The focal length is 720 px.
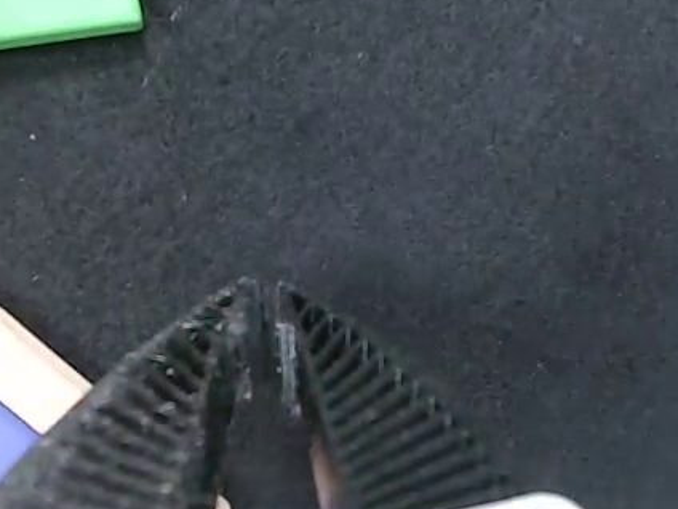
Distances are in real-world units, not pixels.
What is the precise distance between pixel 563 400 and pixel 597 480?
0.071 feet

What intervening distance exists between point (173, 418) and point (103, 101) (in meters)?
0.07

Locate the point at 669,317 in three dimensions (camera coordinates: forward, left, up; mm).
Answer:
(178, -79, -15)

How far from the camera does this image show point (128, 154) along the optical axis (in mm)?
144

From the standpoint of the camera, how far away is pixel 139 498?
8.6 centimetres

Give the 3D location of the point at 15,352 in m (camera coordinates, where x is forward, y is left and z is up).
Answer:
(0.138, 0.061, -0.018)

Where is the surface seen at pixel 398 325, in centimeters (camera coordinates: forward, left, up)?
(16.1, -1.3, -1.6)

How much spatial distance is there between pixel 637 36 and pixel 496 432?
97 millimetres

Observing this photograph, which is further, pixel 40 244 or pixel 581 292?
pixel 581 292

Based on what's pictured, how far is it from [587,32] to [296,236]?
82 millimetres

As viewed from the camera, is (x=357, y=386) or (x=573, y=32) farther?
(x=573, y=32)

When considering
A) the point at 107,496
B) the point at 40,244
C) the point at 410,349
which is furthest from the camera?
the point at 410,349

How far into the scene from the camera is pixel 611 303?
6.83 inches

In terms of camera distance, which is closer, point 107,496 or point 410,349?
point 107,496

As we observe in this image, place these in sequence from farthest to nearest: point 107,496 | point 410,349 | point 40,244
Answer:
point 410,349, point 40,244, point 107,496

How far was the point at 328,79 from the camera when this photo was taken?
0.15 m

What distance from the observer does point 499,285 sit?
16.6 centimetres

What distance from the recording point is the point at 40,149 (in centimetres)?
14.0

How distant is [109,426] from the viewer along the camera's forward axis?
0.09m

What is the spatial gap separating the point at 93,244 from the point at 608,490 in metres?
0.13

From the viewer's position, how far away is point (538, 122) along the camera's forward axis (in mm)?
164

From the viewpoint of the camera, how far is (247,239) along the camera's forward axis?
5.95 inches

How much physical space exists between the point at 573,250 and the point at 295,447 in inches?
3.03
